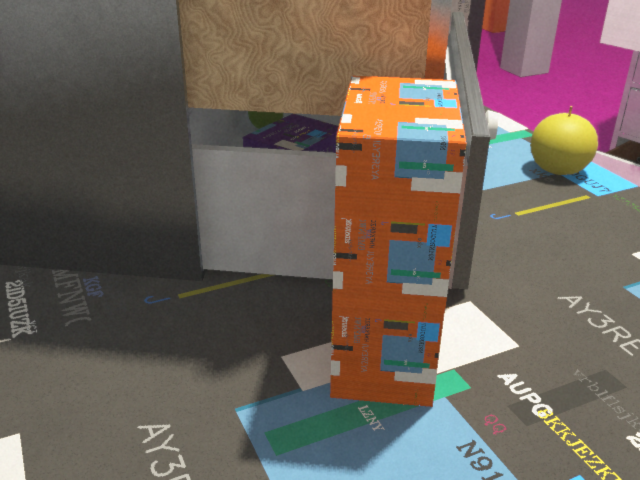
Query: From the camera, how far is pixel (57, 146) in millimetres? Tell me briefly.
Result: Approximately 490 mm.
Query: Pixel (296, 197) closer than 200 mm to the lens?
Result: No
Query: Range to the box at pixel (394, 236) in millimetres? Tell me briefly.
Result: The depth is 362 mm.
